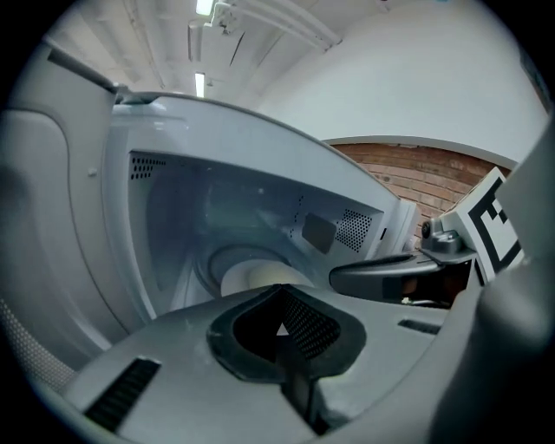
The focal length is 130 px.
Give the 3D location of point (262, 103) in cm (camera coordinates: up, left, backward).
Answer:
(253.7, 35.2, -229.9)

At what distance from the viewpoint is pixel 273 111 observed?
1.78 m

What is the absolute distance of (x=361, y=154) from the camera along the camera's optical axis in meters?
0.81

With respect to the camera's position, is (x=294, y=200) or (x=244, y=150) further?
(x=294, y=200)

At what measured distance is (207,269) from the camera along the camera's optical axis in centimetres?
21.1

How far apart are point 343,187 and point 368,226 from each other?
0.414ft

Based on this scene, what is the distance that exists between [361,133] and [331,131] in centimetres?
26.9

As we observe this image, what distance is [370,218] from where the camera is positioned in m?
0.19

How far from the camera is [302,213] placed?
1.199 feet

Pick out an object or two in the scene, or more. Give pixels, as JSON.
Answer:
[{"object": "pale plate", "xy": [250, 278]}]

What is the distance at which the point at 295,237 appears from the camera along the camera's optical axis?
38.1 centimetres

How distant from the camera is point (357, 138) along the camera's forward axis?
2.399 feet

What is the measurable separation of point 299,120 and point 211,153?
1.58 metres

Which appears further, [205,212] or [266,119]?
[205,212]

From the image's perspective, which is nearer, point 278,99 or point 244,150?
point 244,150

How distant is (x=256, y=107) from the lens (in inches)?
102.81

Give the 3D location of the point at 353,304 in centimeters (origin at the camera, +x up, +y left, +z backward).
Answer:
(-4.8, -4.2, -6.0)

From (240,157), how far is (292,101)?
1.98m
